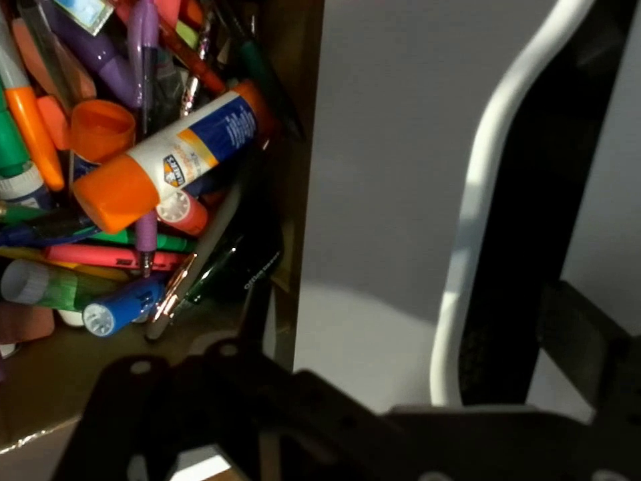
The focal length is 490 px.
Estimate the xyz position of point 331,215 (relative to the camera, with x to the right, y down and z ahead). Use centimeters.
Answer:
(0.5, -1.1, 21.4)

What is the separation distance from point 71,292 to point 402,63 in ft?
0.609

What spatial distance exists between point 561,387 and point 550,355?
0.026 m

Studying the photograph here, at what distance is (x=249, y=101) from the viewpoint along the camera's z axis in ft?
0.787

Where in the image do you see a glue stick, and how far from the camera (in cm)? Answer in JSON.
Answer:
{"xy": [177, 157], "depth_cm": 21.8}

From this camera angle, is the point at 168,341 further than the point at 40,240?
Yes

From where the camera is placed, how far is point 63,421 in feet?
0.727

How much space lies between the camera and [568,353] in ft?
0.465

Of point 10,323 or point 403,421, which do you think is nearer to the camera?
point 403,421

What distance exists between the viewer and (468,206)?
0.159 m

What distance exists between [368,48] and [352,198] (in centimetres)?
5.8

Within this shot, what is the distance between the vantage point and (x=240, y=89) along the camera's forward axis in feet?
0.794

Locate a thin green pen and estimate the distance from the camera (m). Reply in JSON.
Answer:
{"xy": [171, 242], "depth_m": 0.270}

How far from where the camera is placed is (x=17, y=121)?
0.742 ft

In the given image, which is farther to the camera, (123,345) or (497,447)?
(123,345)

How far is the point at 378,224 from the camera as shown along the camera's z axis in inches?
7.51

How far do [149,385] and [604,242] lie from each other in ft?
0.450

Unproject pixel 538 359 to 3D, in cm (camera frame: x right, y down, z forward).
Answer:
(7.8, 4.2, 17.6)

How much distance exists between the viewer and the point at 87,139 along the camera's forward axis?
221 millimetres
